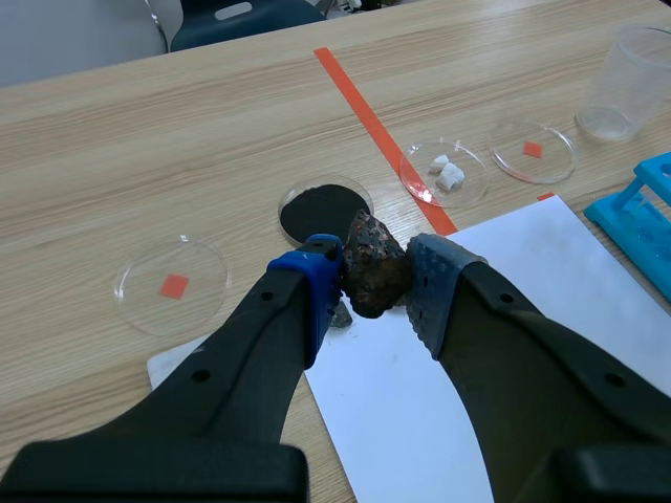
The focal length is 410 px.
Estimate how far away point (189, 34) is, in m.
1.079
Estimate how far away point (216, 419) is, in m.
0.070
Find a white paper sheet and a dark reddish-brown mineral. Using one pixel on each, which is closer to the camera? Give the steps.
White paper sheet: at (396, 421), depth ≈ 29.2 cm
Dark reddish-brown mineral: at (379, 275), depth ≈ 14.1 cm
Comparison: 14.1 < 29.2
Closer: dark reddish-brown mineral
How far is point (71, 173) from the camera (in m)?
0.412
